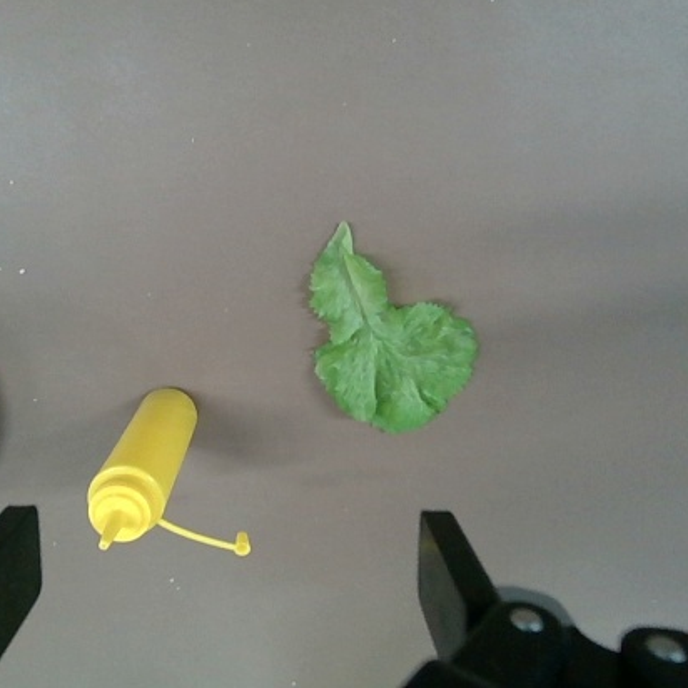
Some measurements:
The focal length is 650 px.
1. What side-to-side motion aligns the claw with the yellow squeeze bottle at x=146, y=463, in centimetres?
Probably 7.0 cm left.
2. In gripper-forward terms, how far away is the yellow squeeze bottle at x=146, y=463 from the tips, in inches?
That'd be 9.2 in.
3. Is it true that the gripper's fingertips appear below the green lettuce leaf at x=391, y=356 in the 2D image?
Yes.
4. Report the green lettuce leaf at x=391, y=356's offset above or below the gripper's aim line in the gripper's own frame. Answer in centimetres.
Shift 3.1 cm down.
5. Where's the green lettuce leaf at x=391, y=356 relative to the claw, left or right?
For the green lettuce leaf at x=391, y=356, it's right.
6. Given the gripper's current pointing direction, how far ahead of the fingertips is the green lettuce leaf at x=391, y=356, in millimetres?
Around 335 mm forward.
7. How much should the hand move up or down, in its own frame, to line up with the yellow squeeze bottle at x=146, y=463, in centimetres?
Go 7.6 cm down.
